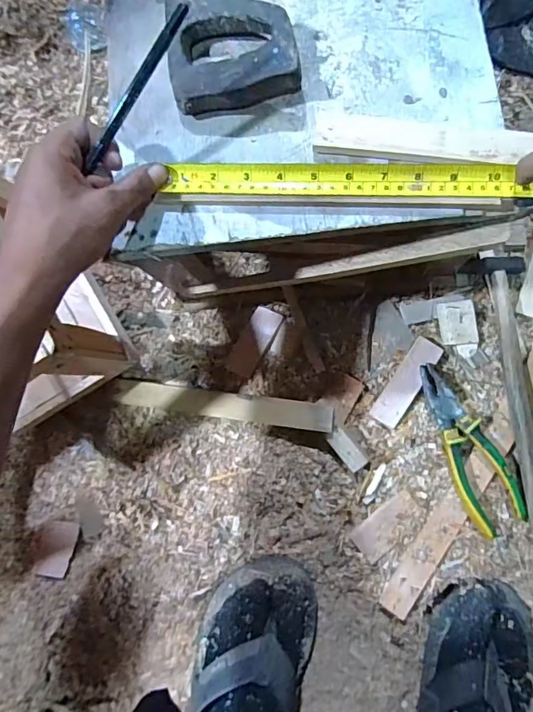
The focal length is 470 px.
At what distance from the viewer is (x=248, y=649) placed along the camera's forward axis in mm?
469

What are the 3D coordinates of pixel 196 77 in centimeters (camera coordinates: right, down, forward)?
(-5.3, -20.9, 33.9)

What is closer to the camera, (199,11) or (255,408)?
(199,11)

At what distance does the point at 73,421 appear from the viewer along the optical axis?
0.56 meters

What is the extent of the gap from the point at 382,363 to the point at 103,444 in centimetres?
32.2

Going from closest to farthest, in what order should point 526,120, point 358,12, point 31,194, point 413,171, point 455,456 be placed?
point 31,194
point 413,171
point 358,12
point 455,456
point 526,120

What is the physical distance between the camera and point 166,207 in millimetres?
358

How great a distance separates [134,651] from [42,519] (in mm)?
170

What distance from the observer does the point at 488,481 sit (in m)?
0.48

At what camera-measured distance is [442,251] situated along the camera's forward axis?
0.37 m

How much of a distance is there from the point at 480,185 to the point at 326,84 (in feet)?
0.48

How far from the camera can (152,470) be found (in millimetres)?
528

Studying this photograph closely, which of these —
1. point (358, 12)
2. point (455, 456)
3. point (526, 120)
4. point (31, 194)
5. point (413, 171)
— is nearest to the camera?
point (31, 194)

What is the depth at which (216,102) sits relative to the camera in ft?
1.13

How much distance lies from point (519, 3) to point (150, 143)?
1.641 ft

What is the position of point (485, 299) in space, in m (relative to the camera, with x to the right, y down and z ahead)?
(0.247, -0.064, 0.506)

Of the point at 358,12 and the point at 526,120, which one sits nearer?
the point at 358,12

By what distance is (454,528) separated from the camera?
1.561ft

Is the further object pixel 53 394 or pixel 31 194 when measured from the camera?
pixel 53 394

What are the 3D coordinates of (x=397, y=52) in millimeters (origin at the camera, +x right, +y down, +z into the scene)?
(106, -245, 352)

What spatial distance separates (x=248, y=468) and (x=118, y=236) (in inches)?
10.79

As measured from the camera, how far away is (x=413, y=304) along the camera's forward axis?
1.698ft

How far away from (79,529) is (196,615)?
0.15 metres
